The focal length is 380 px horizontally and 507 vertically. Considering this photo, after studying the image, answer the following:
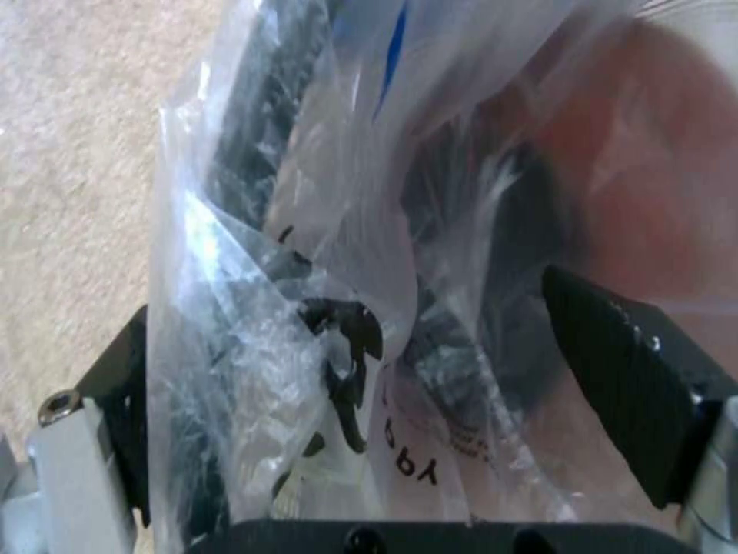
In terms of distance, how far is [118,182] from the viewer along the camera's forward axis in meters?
0.283

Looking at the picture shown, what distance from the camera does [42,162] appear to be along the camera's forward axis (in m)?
0.279

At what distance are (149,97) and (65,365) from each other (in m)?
0.170

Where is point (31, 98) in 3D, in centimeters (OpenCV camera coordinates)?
(-25.0, -9.8, 27.6)

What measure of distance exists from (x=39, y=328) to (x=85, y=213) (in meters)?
0.077

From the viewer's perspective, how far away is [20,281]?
283mm

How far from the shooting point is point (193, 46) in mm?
282

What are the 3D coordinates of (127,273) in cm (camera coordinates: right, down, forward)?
(-18.6, 0.0, 28.8)

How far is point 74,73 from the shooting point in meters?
0.277

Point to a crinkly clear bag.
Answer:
(308, 230)

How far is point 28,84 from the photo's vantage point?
0.905ft

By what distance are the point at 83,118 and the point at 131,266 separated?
89mm

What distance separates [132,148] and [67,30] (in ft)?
0.255

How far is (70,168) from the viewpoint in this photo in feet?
0.920

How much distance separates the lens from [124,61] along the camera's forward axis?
0.278m
